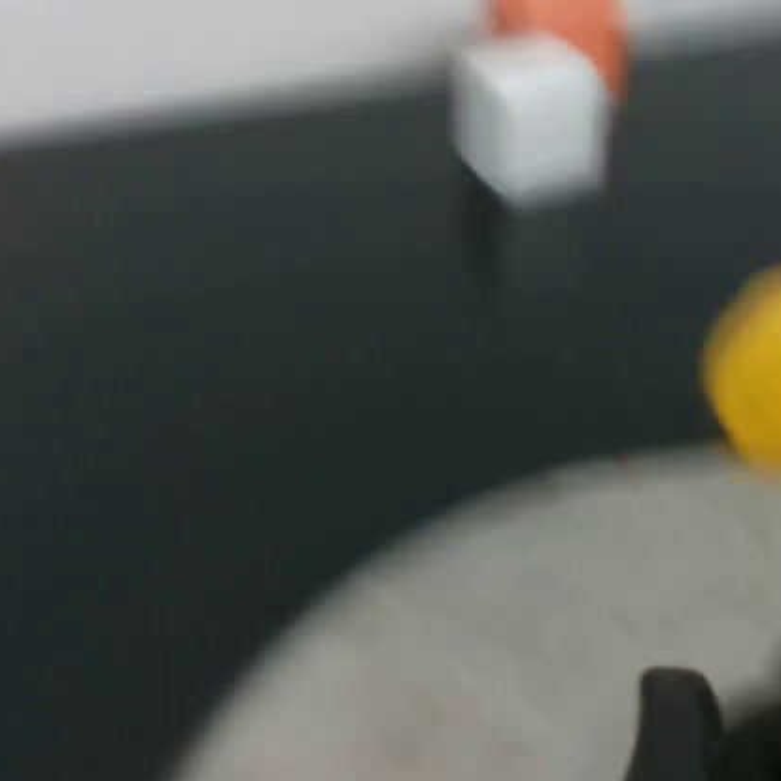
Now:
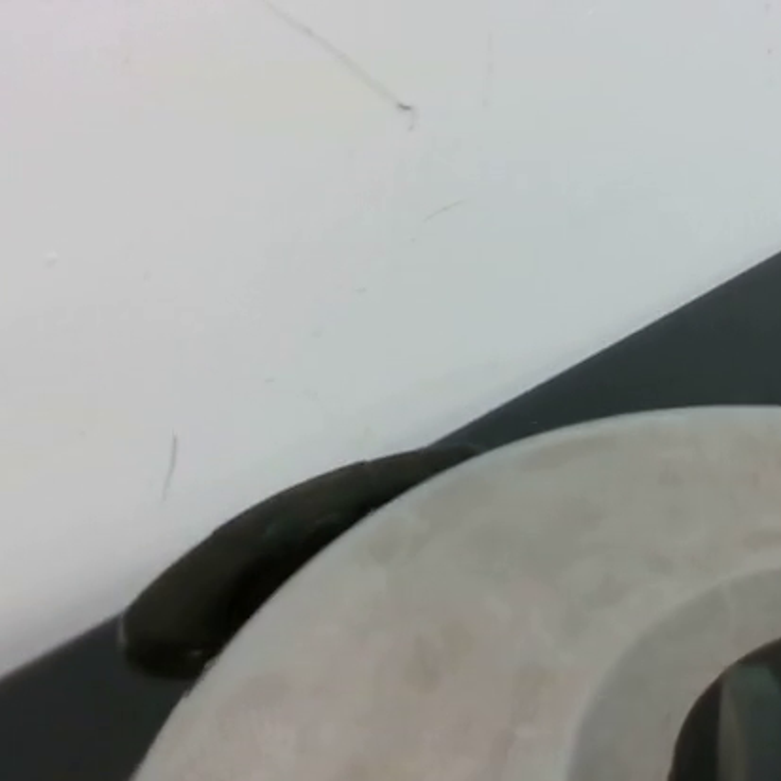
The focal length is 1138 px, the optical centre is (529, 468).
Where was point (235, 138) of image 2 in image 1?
out of view
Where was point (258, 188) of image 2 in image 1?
out of view
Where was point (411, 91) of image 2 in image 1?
out of view
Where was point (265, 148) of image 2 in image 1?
out of view
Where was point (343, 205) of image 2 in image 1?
out of view
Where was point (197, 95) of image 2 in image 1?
out of view
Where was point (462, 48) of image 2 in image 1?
out of view
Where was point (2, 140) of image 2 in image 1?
out of view
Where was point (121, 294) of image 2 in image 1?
out of view
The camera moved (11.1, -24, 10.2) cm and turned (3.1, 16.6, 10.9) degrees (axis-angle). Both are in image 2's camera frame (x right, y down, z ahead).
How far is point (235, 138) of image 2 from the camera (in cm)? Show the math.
In image 1: out of view, so can't triangulate
Depth by eye ≈ 32.6 cm
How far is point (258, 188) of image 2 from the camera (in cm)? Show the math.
In image 1: out of view, so can't triangulate
Depth by eye ≈ 34.1 cm
